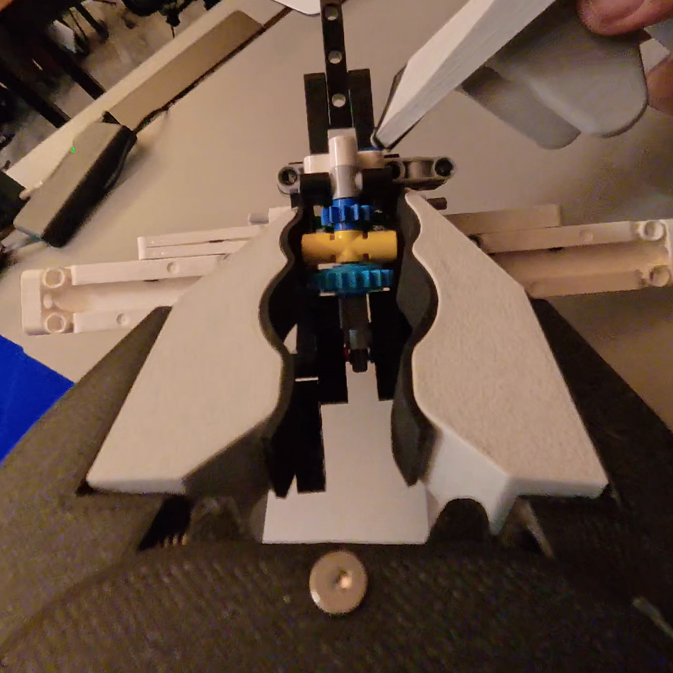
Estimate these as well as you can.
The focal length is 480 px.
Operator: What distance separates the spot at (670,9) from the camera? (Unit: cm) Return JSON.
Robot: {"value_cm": 11.3}
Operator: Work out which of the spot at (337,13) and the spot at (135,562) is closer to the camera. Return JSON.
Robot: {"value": "spot at (135,562)"}
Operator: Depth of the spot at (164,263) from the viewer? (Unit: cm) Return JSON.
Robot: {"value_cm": 16.4}
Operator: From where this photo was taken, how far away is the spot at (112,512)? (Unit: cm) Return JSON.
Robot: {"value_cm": 6.6}
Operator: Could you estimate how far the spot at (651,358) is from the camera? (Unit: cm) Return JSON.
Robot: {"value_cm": 17.4}
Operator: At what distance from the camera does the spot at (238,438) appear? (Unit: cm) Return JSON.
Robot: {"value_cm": 7.2}
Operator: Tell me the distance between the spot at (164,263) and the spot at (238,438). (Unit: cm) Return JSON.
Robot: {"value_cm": 11.0}
